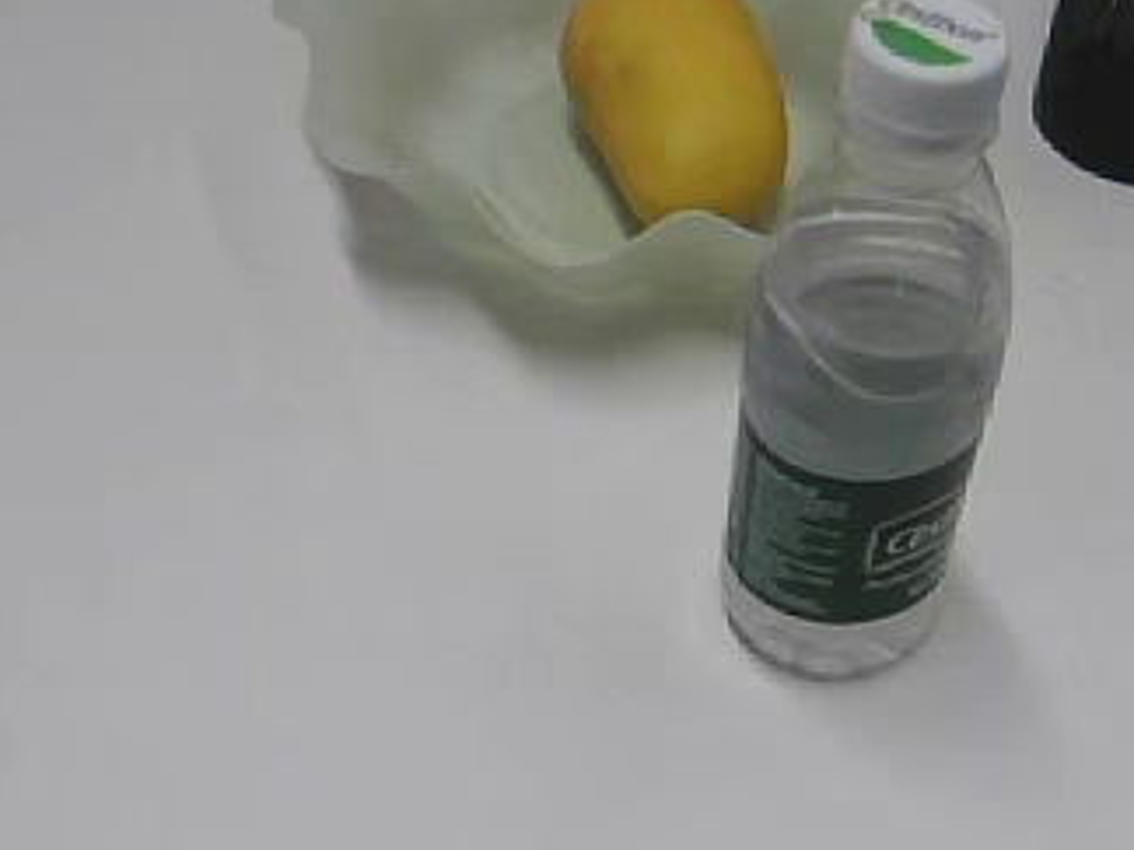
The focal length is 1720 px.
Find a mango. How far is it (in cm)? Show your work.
Location: (663, 61)
Edge pixels: (584, 132), (767, 54)
Apparent size = √((767 - 584)² + (132 - 54)²) = 199 px
Physical size ≈ 6.1 cm
Distance = focal length × physical size / apparent size = 1720 × 6.1 / 199 = 52.7 cm
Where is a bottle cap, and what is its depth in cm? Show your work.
Location: (929, 54)
Edge pixels: (848, 53), (1003, 84)
Apparent size = √((1003 - 848)² + (84 - 53)²) = 158 px
Physical size ≈ 2.9 cm
Distance = focal length × physical size / apparent size = 1720 × 2.9 / 158 = 31.6 cm
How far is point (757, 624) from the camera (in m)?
0.427
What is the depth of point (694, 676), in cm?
43.4
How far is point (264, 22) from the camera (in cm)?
58.9
